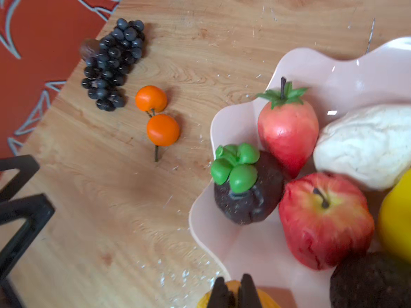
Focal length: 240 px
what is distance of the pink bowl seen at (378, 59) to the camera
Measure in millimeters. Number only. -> 191
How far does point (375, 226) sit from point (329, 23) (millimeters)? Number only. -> 253
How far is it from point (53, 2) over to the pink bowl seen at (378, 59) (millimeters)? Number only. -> 623
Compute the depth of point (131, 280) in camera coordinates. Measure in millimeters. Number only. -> 297
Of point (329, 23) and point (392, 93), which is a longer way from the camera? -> point (329, 23)
